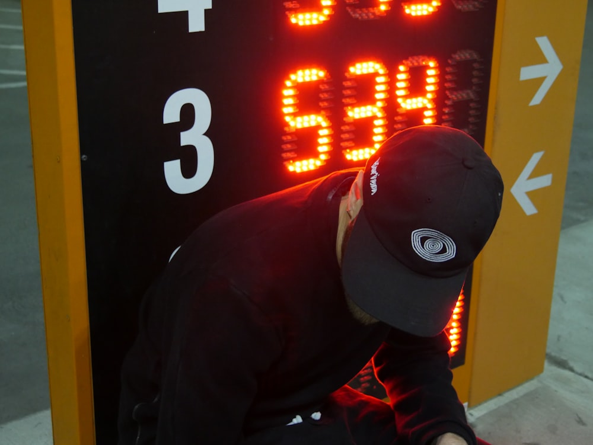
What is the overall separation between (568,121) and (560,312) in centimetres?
137

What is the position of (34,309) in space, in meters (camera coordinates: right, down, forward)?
(-1.34, 0.44, 3.99)

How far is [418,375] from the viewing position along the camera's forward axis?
6.74 ft

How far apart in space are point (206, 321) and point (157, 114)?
1.94 feet

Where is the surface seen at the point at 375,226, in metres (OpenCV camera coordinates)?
(0.16, 0.01, 1.58)

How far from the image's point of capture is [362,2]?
2207 millimetres

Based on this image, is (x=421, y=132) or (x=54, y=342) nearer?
(x=421, y=132)

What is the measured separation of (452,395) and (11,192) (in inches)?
168

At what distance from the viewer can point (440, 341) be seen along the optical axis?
214cm

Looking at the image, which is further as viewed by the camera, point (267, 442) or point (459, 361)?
point (459, 361)

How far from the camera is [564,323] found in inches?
155

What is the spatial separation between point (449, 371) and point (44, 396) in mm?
1885

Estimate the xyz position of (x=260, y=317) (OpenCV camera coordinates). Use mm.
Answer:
(-75, 198, 1621)

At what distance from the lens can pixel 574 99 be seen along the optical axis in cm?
302

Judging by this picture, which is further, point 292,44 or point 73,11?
point 292,44

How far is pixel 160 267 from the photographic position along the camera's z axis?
203cm

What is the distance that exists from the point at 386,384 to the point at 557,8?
157 centimetres

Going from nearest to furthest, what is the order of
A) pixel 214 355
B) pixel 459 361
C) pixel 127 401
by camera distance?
pixel 214 355 < pixel 127 401 < pixel 459 361

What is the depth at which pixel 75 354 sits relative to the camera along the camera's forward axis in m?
1.95

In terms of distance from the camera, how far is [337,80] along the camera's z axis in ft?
7.23

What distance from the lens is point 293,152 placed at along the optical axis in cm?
218

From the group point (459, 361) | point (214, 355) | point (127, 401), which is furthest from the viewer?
point (459, 361)

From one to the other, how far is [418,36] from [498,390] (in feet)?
5.35
